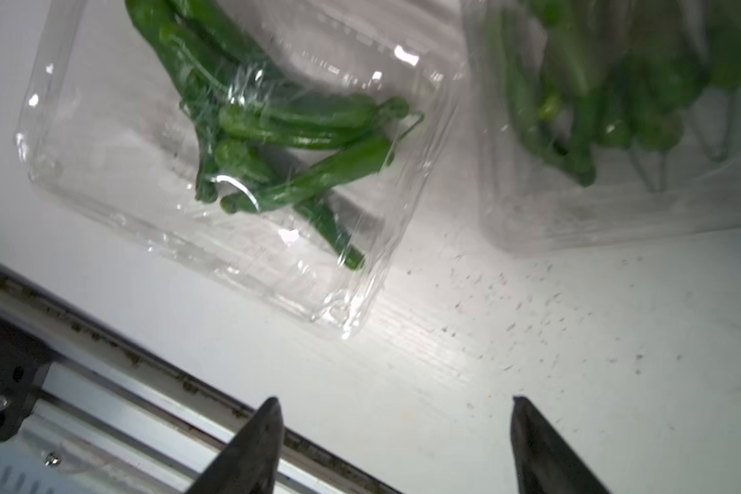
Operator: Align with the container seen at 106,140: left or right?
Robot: left
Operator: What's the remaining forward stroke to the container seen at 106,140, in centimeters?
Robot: 14.8 centimeters
